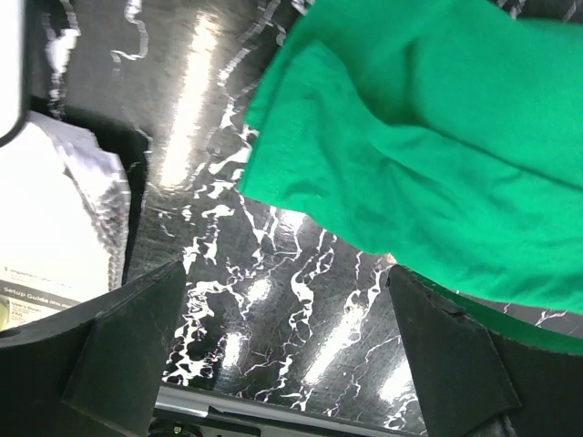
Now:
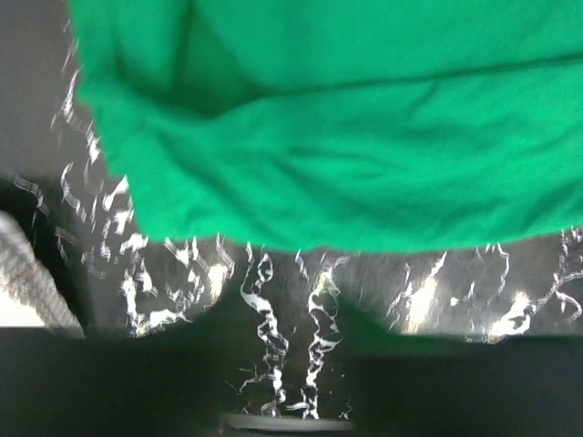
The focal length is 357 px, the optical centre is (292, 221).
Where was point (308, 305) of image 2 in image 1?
[345, 302]
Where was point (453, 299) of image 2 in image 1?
hidden
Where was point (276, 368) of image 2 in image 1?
[289, 356]
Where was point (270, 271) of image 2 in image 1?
[328, 265]
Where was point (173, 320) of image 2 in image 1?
[219, 290]
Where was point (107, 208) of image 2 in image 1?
[212, 173]
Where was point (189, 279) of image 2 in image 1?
[253, 256]
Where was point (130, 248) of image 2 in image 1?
[214, 213]
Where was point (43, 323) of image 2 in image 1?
[107, 269]
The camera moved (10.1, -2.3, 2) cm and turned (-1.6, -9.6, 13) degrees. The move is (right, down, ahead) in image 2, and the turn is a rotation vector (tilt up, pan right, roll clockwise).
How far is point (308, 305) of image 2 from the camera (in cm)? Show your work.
Match in image 1: (345, 302)
Lens distortion: small
With the camera's turn undone = (345, 302) rotated by (1.6, 9.6, -13) degrees = (424, 274)
Shift in x = 424 − 308 = 116 px
Pixels from centre = 424 − 292 = 132 px
Depth = (focal length × move right − pixels from centre × move ahead) ÷ shift = (357 × 10.1 − 132 × 2) ÷ 116 = (3605.7 − 264) ÷ 116 = 3341.7 ÷ 116 = 28.8 cm
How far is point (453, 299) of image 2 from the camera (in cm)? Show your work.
Match in image 1: hidden, so can't triangulate
Estimated depth ≈ 28.2 cm
